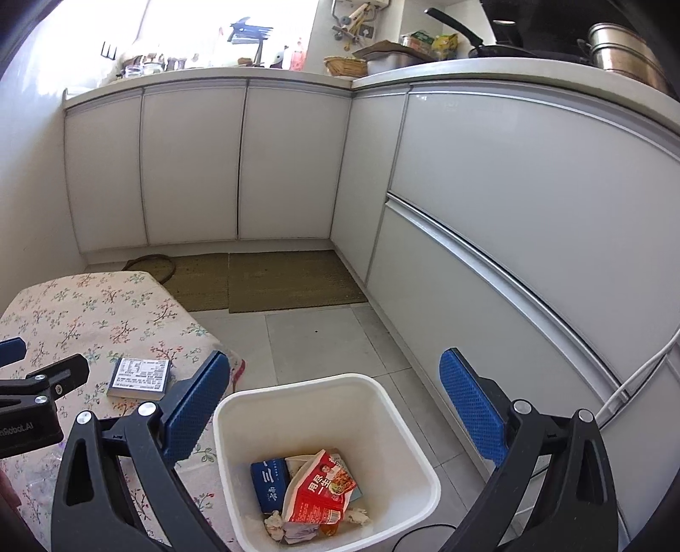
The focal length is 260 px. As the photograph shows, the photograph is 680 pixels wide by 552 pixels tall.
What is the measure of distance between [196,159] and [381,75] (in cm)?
68.7

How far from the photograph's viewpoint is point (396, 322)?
689mm

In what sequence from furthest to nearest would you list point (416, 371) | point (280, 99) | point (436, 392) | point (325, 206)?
1. point (325, 206)
2. point (280, 99)
3. point (416, 371)
4. point (436, 392)

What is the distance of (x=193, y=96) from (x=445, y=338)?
41.59 inches

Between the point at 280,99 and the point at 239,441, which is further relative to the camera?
the point at 280,99

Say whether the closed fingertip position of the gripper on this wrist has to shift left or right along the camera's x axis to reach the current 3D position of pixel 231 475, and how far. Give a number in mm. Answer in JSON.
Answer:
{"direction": "left", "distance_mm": 112}

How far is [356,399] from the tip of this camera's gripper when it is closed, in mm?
260

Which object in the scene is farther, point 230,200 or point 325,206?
point 325,206

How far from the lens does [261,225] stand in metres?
1.016

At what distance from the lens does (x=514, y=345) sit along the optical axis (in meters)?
0.344

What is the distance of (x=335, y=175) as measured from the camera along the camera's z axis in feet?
3.251

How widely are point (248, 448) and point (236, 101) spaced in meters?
0.989

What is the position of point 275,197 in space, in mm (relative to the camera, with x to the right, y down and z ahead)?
(-231, -325, 969)

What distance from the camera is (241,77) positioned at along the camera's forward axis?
0.662m

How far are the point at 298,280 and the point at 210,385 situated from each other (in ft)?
2.959

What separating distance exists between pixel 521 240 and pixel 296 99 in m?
0.853

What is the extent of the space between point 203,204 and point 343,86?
69.0 centimetres

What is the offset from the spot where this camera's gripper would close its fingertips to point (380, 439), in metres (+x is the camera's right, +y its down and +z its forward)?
(0.064, 0.188, 0.190)

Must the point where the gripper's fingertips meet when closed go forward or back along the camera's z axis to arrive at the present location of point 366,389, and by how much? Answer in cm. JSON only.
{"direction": "forward", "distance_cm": 20.8}

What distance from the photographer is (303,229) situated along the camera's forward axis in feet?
3.578

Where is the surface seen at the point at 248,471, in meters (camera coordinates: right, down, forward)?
(-0.148, 0.329, 0.346)

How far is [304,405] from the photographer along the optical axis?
33.4 centimetres

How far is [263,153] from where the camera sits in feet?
2.804

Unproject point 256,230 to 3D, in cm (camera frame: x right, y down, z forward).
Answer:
(-31.9, -20.5, 102.2)

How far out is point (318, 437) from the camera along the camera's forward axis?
39.5 cm

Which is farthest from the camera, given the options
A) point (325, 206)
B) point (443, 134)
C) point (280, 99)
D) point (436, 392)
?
point (325, 206)

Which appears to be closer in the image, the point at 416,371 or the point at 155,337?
the point at 155,337
